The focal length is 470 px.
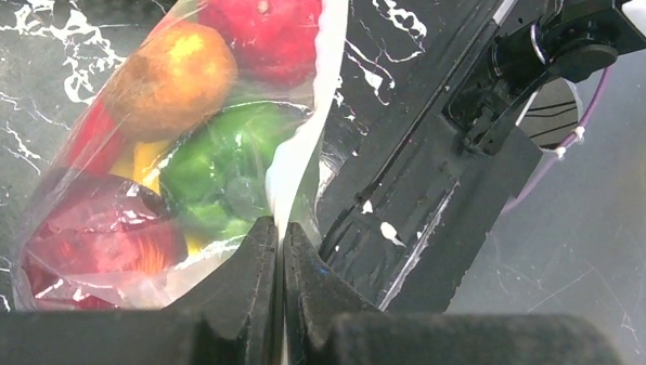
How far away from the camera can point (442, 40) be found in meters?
0.480

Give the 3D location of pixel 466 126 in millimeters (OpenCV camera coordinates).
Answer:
(140, -56, 470)

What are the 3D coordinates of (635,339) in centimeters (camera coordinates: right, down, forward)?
(32.5, 16.4, 51.3)

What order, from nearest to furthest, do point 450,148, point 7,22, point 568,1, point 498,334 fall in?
point 498,334 → point 7,22 → point 568,1 → point 450,148

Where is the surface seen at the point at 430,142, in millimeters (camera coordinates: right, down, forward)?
(102, -39, 458)

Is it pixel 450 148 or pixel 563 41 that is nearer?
pixel 563 41

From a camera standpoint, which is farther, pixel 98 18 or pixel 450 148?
pixel 450 148

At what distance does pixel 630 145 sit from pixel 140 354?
63.8cm

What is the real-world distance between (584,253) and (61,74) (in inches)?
20.53

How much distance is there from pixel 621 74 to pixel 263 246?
0.597m

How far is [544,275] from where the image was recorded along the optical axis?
0.481 metres

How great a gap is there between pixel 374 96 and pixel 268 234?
0.334 m

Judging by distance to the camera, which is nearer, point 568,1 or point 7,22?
point 7,22

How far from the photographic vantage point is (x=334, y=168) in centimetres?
41.4

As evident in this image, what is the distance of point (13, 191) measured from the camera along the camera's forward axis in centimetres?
31.6

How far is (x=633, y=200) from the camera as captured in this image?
54.3 centimetres

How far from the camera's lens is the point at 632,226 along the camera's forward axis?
0.537 metres

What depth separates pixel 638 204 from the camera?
54.6 cm

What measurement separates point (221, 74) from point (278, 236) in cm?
10.1

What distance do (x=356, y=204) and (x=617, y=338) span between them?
31.8cm

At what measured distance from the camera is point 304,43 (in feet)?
0.690

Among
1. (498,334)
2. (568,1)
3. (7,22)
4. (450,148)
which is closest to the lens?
(498,334)

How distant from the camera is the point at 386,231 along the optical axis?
0.426 meters
